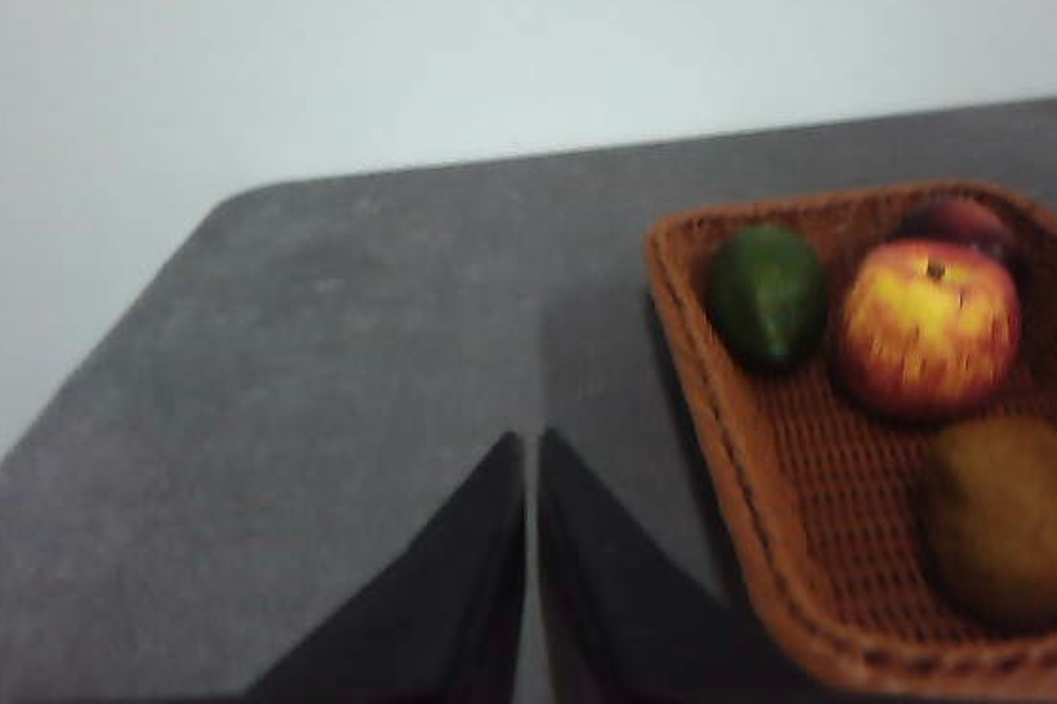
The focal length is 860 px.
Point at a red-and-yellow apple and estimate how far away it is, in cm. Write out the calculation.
Position in the image: (928, 319)
Edge pixels: (919, 415), (938, 242)
Size in the image = sqrt((938 - 919)^2 + (415 - 242)^2) = 174 px
Physical size ≈ 7.3 cm
Depth = focal length * physical size / size in the image = 860 * 7.3 / 174 = 36.1 cm
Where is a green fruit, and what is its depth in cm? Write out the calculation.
Position in the image: (765, 277)
Edge pixels: (708, 296), (826, 296)
Size in the image = 826 - 708 = 118 px
Physical size ≈ 5.3 cm
Depth = focal length * physical size / size in the image = 860 * 5.3 / 118 = 38.6 cm
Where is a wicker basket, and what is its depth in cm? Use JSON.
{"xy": [811, 475], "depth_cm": 34.5}
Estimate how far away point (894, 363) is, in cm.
34.0
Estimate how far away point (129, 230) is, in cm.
76.8
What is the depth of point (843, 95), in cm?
73.8
